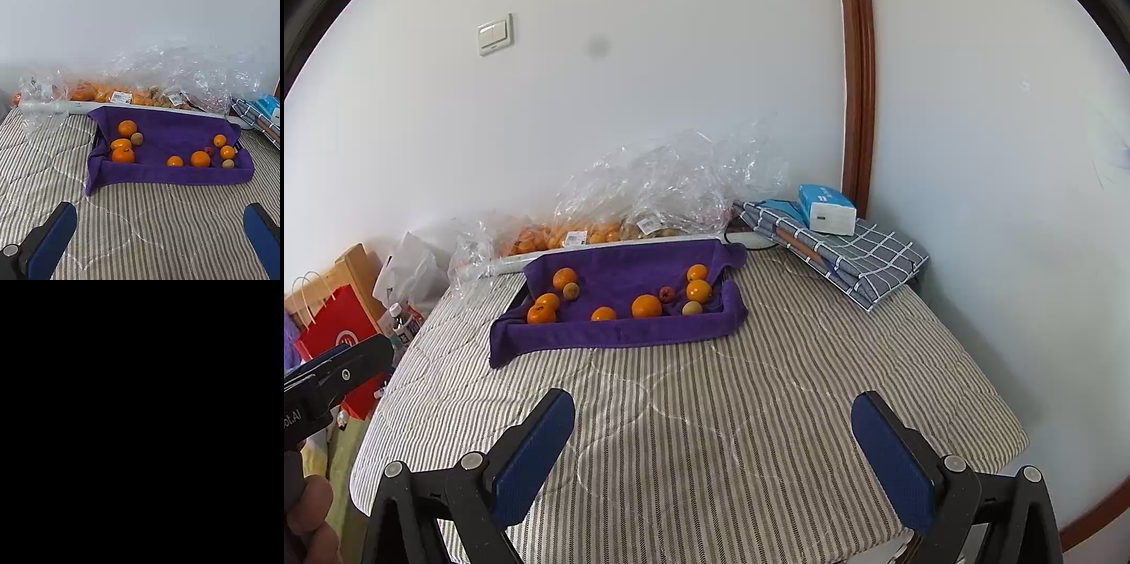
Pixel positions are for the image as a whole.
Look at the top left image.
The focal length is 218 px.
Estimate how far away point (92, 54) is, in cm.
60.0
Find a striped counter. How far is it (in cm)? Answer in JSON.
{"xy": [149, 252], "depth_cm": 28.3}
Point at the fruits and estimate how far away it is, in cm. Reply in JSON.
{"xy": [125, 155], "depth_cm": 39.2}
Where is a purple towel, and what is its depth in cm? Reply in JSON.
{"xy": [174, 138], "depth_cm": 51.0}
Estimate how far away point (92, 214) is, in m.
0.319
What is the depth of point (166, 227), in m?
0.324
